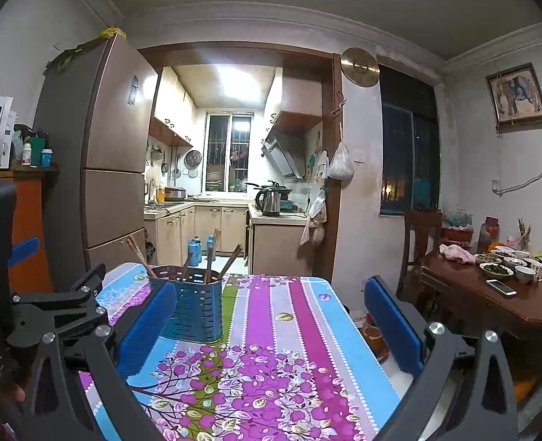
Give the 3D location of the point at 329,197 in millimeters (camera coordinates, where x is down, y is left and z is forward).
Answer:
(-168, -422, 1605)

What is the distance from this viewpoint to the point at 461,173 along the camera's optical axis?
1615mm

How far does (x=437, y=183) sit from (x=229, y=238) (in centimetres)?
275.1

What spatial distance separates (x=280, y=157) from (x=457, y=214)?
6.770ft

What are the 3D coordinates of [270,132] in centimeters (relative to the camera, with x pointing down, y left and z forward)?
(-96.7, 1.0, 240.5)

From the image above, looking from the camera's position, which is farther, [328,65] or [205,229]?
[205,229]

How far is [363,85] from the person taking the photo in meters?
1.46

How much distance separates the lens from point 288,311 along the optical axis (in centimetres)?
56.2

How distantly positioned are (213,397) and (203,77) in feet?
9.53

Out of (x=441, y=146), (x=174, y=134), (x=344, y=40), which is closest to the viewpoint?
(x=344, y=40)

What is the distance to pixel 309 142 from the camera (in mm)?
2215

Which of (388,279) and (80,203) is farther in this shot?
(388,279)

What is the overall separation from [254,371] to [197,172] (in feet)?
11.45

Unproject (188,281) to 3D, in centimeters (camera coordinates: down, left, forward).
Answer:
(12.9, 17.5, 45.2)

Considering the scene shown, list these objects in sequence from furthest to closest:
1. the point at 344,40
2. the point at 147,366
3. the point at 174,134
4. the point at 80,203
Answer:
the point at 174,134 > the point at 344,40 > the point at 80,203 > the point at 147,366

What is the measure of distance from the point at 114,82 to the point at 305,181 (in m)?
2.01

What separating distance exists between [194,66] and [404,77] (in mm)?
2172

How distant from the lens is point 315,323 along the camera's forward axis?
1.671ft

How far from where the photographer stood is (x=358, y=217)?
1.59 meters

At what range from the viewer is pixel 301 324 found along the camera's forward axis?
50.6 cm

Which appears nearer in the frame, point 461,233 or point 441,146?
point 461,233

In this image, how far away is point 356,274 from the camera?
165.4cm

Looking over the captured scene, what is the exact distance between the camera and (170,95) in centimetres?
206.4
